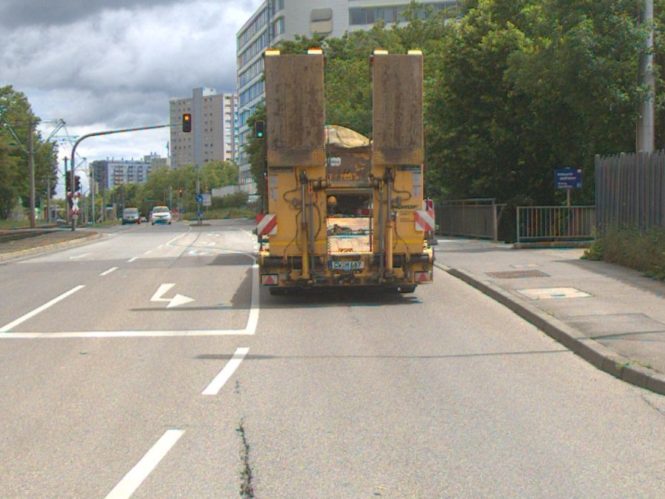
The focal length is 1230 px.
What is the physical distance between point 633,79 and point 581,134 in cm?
548

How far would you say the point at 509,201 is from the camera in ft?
133

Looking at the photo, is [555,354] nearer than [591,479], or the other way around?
[591,479]

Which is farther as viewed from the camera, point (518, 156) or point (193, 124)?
point (193, 124)

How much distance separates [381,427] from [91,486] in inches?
94.0

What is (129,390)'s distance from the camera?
33.1 ft

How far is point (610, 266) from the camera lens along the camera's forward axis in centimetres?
2173

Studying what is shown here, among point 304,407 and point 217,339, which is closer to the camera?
point 304,407

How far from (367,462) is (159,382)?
373cm

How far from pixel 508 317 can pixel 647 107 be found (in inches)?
754

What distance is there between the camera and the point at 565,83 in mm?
33133

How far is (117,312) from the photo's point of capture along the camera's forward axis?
675 inches

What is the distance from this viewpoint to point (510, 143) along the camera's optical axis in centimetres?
3965

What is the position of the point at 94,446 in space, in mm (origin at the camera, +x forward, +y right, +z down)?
(7768, -1482, 1173)

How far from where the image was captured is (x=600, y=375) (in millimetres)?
10529

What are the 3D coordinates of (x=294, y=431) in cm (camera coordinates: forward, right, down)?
(828, -25, 116)

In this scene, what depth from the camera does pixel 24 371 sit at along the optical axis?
11.3m

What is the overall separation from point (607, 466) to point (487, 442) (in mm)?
960

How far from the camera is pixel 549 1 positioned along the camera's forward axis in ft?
110

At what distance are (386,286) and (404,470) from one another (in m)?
10.4

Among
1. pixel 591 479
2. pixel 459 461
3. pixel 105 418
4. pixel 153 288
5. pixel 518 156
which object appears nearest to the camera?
pixel 591 479

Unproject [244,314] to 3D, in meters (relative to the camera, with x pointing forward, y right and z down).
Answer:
(16.66, -1.19, 0.84)

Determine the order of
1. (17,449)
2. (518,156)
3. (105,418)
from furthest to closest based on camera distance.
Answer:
(518,156) → (105,418) → (17,449)
